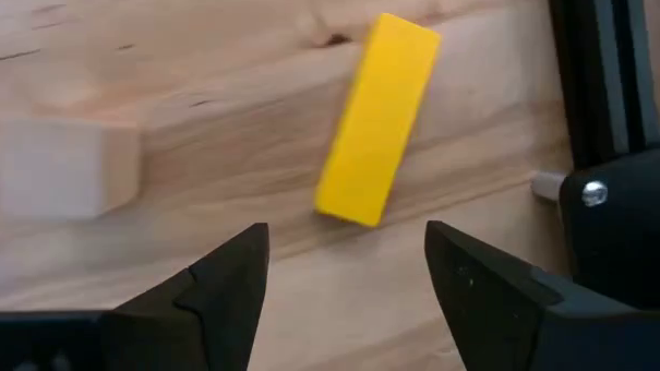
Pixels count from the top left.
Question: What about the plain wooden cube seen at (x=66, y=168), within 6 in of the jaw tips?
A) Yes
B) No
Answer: A) Yes

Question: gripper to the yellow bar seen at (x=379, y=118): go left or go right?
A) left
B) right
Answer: B) right

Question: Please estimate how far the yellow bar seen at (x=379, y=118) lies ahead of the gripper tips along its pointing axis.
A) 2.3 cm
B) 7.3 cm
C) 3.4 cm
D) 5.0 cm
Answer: C) 3.4 cm

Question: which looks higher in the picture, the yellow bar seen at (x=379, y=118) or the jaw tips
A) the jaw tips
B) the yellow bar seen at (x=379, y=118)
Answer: B) the yellow bar seen at (x=379, y=118)

